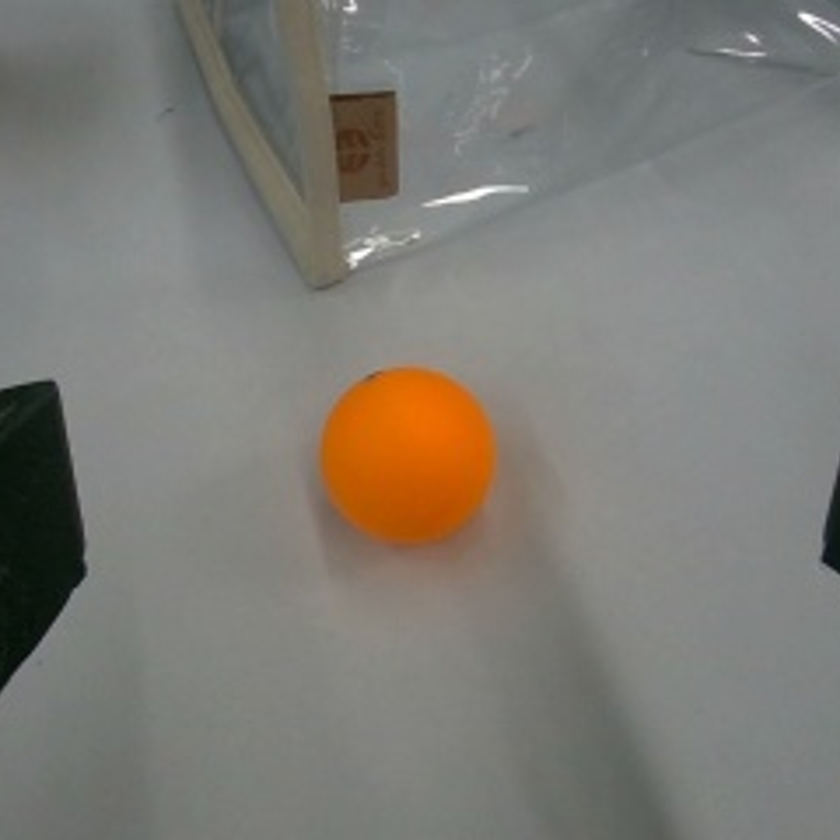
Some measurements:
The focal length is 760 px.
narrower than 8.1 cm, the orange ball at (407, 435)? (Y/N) Y.
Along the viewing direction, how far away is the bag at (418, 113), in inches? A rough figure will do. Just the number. 11
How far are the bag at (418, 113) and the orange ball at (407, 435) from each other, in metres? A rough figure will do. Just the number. 0.17
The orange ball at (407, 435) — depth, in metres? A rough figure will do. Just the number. 0.16
